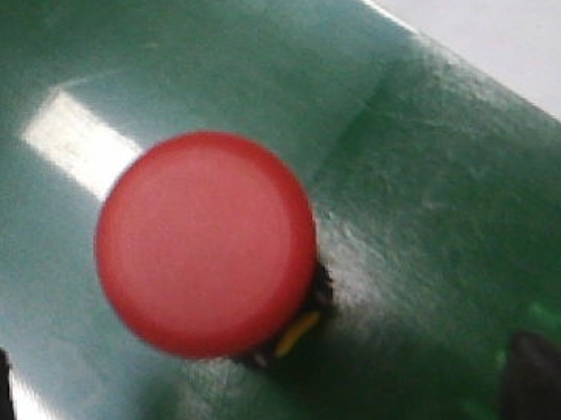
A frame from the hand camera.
What's the red button at column 204, row 234's width? Report lengths in inches. Best guess: 1.3 in.
